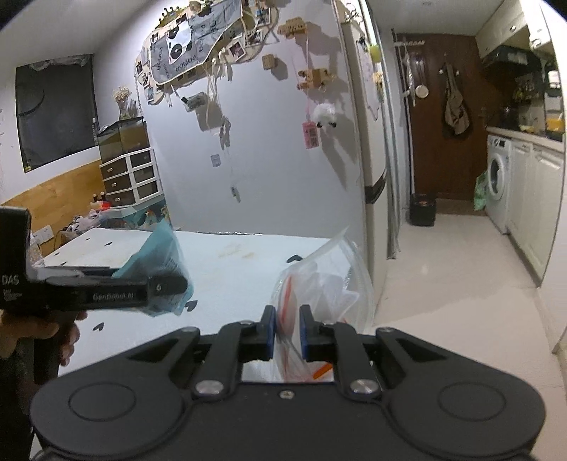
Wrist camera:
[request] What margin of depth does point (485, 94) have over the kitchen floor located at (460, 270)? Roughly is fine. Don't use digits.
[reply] Thirty-seven centimetres.
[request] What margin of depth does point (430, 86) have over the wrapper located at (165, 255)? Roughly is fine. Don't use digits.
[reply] One hundred ninety-five centimetres.
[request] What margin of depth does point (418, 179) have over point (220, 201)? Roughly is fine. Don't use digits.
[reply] One hundred forty centimetres.
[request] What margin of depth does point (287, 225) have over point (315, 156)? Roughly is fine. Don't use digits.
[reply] Twenty centimetres.
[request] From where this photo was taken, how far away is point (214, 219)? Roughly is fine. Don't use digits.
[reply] One hundred thirty-seven centimetres.
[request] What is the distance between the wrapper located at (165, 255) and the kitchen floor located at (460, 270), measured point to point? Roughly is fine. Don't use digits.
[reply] One hundred eighty-four centimetres.
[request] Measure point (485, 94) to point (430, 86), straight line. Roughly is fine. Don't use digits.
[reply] Sixty-six centimetres.
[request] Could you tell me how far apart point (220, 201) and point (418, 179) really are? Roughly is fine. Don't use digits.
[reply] Two hundred thirty-five centimetres.
